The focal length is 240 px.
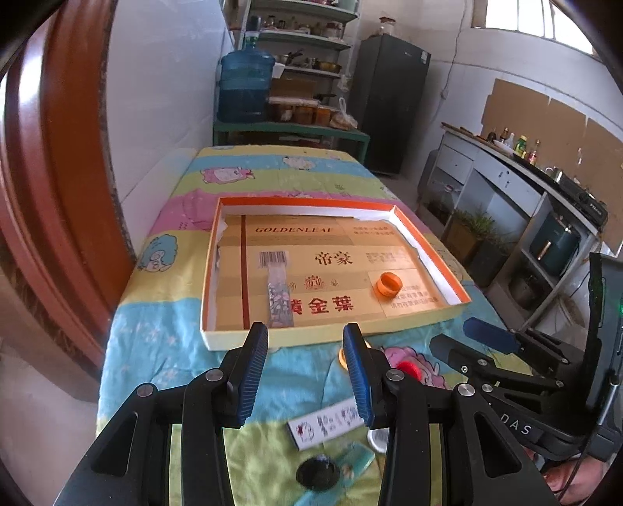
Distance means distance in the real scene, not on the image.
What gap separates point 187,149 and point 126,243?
39.1cm

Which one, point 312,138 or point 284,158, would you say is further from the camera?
point 312,138

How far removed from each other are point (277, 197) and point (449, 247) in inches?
54.90

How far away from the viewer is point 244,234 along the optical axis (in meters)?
0.32

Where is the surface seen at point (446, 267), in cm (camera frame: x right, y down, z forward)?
(19.1, 0.1, 29.0)

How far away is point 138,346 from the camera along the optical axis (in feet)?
0.57

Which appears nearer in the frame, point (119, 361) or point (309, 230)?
point (119, 361)

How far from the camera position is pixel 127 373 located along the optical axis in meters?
0.15

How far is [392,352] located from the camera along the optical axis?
21.6cm

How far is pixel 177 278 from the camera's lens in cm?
24.5

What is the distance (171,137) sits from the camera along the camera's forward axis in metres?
0.37

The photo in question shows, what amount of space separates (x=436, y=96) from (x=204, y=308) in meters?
2.66

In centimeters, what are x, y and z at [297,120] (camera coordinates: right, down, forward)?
(-4.9, -75.6, 107.8)

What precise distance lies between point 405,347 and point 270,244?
203 millimetres

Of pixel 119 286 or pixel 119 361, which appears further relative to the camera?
pixel 119 286

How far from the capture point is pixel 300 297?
254 mm

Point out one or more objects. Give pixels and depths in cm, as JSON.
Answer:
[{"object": "floral strip", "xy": [278, 298], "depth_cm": 22.2}, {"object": "orange cap", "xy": [388, 284], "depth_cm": 28.9}, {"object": "tray", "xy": [363, 235], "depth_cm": 36.0}]

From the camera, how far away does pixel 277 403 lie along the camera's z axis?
169 millimetres
